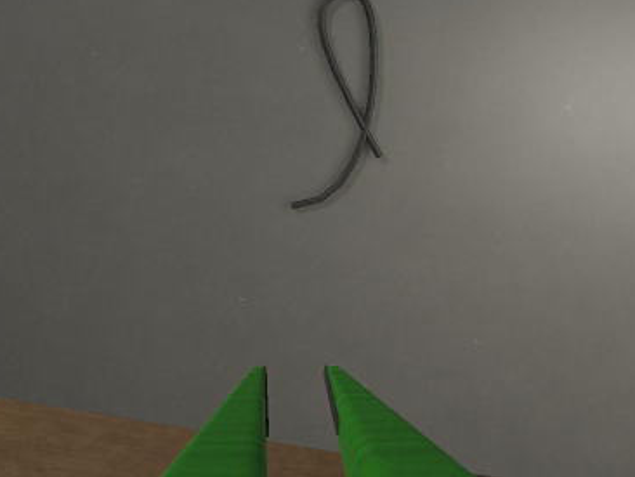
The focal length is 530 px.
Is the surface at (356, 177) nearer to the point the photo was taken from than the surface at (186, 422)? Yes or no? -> Yes.
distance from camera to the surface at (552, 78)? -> 17.3 inches.
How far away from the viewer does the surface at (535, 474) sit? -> 23.7 inches.
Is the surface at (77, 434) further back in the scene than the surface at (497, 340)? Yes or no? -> Yes.
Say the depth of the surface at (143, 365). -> 19.5 inches.
